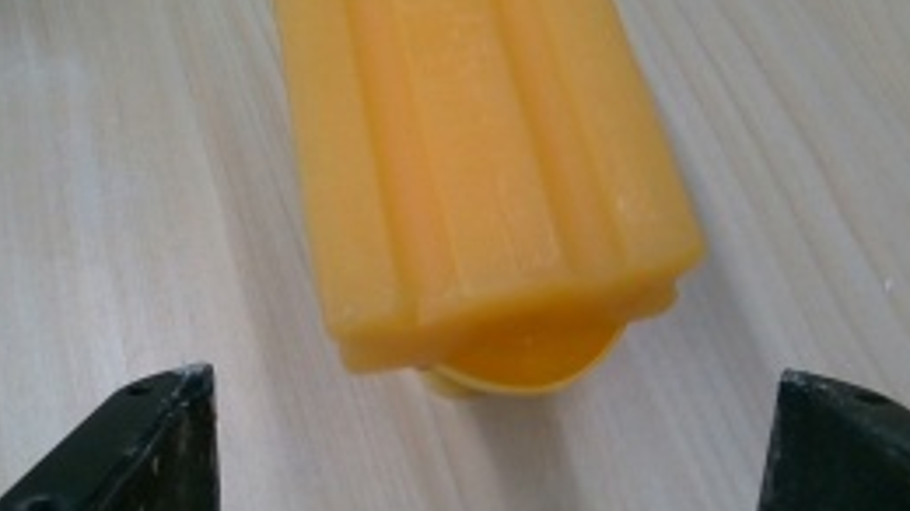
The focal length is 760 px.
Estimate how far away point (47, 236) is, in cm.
25.1
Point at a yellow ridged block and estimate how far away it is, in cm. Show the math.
Position in the image: (505, 232)
Opposite edges: (303, 178), (660, 126)
Size in pixels = sqrt((660 - 303)^2 + (178 - 126)^2) = 361 px
Physical size ≈ 7.0 cm
Distance from the camera = focal length * physical size / size in pixels = 760 * 7.0 / 361 = 14.7 cm
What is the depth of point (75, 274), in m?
0.245
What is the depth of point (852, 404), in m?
0.084
